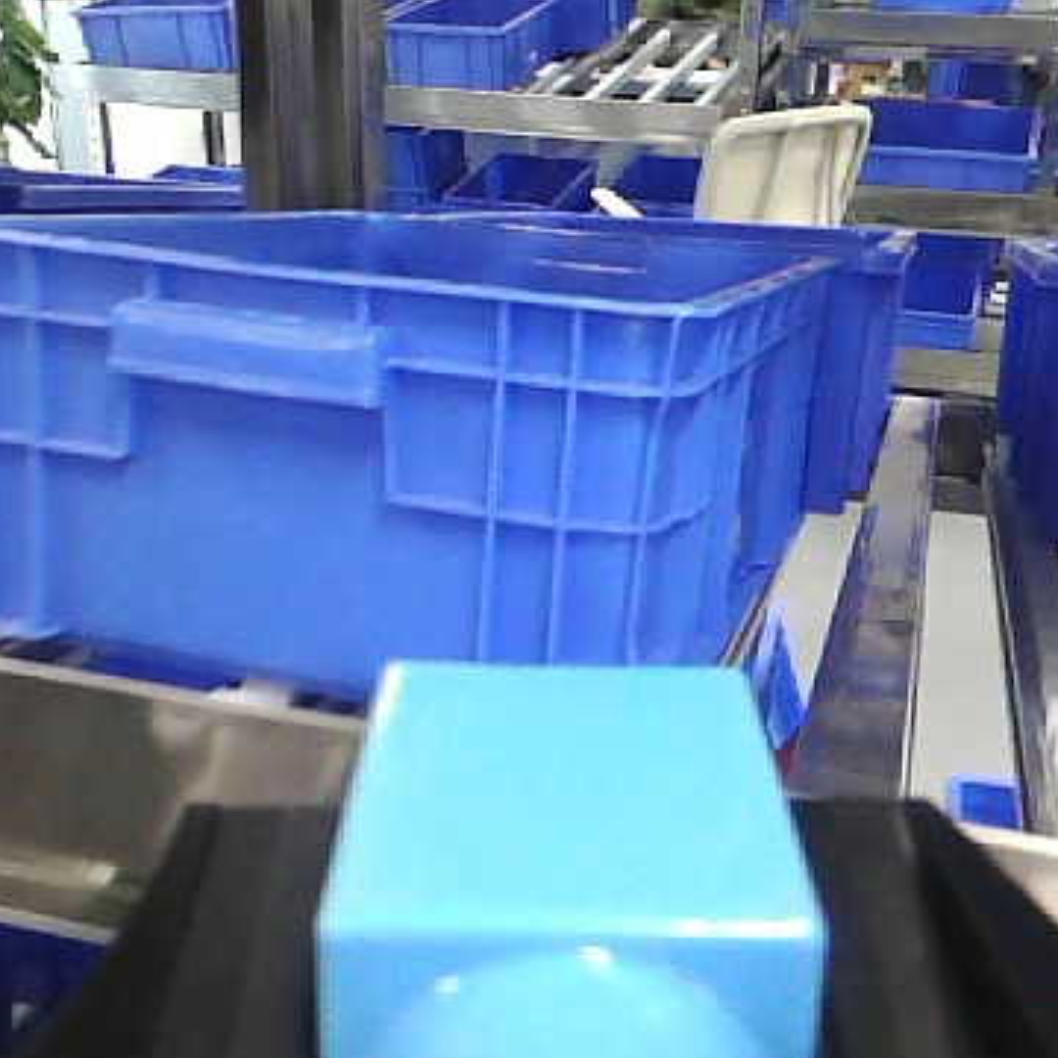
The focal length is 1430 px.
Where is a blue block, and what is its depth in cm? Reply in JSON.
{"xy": [574, 930], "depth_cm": 8.5}
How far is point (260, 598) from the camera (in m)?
0.542
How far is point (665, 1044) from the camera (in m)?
0.083
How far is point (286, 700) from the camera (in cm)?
54.6
